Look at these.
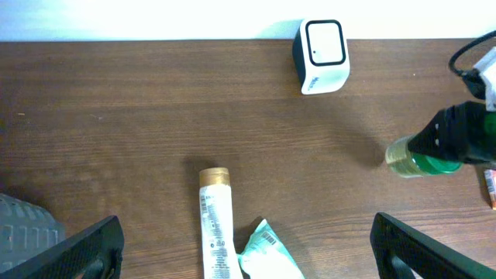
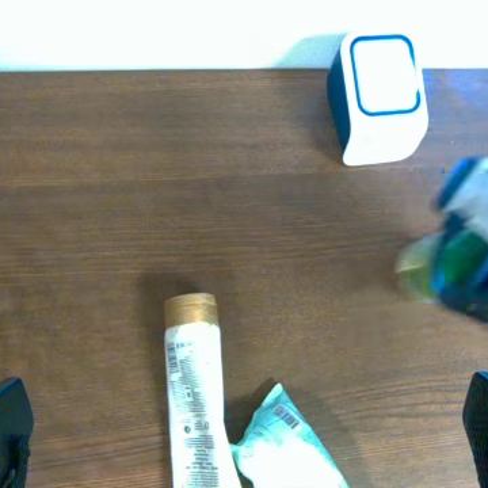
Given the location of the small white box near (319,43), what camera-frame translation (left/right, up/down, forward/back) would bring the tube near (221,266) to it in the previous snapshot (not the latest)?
167 mm to the right, 351 mm up and 111 mm forward
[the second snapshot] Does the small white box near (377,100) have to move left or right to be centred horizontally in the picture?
left
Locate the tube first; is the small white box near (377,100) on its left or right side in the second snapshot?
right
